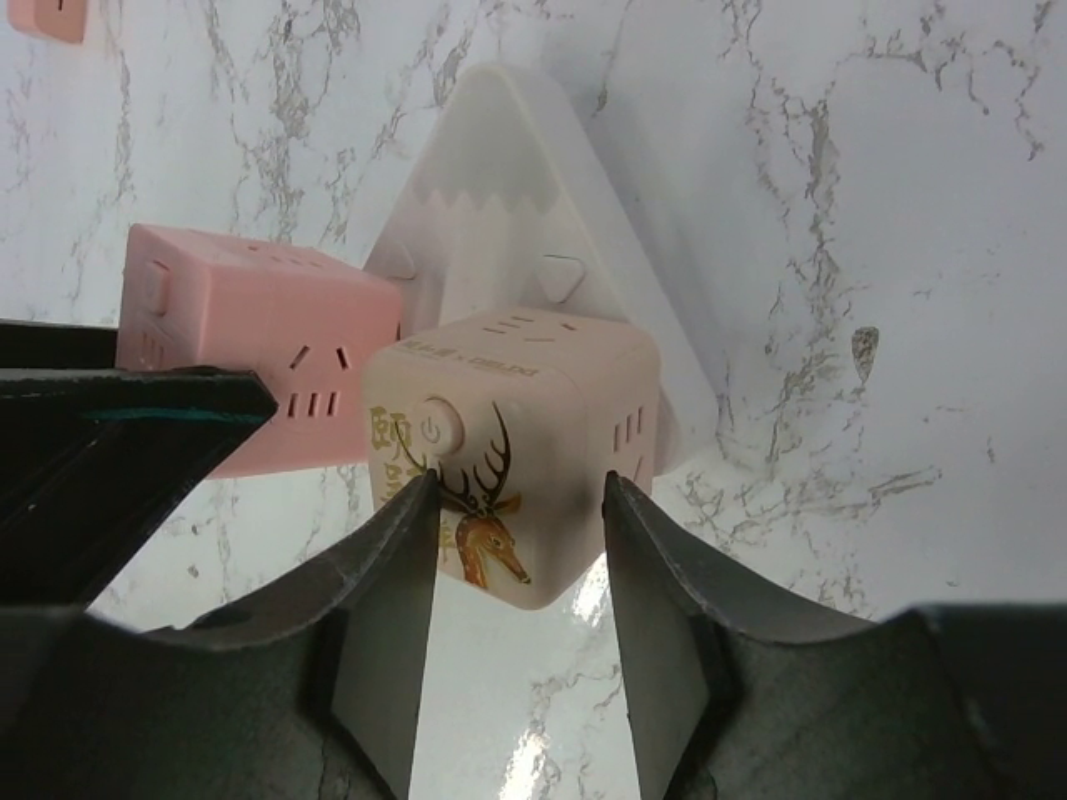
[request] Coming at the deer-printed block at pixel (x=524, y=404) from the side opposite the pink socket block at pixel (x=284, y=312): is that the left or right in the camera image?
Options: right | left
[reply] right
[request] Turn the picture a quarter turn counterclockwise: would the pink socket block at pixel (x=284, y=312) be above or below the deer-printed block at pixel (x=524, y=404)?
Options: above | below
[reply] below
